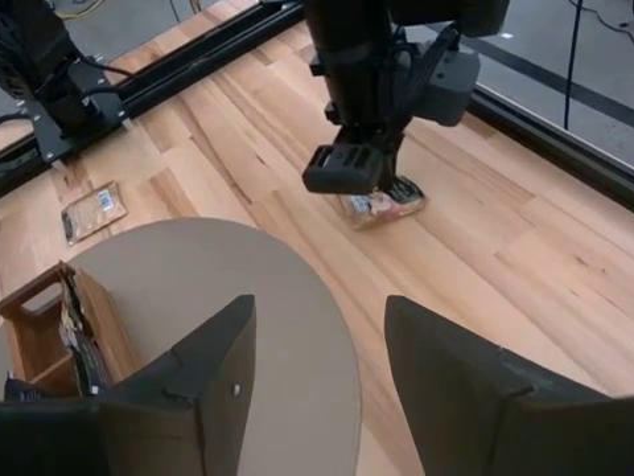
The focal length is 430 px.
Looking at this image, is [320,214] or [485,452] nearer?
[485,452]

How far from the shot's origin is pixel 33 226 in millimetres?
497

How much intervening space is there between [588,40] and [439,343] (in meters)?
2.146

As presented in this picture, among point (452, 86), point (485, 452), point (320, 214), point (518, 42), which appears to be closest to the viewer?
point (485, 452)

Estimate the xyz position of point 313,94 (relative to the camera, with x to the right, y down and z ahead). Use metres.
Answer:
(-0.005, -0.178, 0.534)

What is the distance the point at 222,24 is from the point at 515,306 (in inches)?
22.23

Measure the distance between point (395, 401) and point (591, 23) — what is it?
209.1 cm

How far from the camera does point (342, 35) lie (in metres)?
0.281

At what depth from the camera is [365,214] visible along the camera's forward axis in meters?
0.401

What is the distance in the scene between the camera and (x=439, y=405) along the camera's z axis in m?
0.080

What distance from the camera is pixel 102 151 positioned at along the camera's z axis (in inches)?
21.79

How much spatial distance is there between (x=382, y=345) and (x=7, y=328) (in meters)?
0.322

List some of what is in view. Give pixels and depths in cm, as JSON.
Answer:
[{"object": "sachet", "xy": [400, 206], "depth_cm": 40.2}]

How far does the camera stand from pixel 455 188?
41.3cm

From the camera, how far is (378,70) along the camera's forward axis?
302 millimetres

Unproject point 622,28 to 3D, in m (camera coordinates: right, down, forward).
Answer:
(1.194, -0.820, 1.762)

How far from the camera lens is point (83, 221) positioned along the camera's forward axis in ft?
1.580

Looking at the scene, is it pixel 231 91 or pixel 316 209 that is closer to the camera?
pixel 316 209
